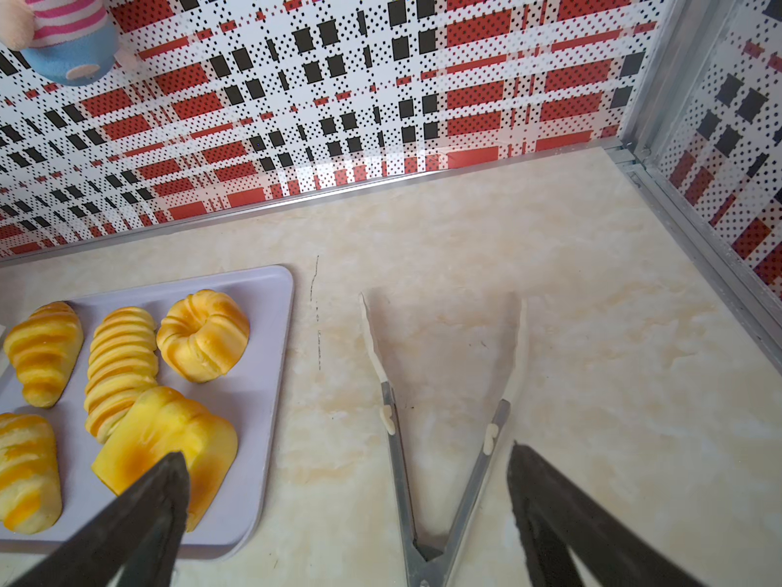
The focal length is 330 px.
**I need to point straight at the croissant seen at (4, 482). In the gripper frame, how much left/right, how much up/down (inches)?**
12.1 inches to the left, then 7.4 inches down

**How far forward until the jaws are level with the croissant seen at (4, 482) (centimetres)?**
12.6 centimetres

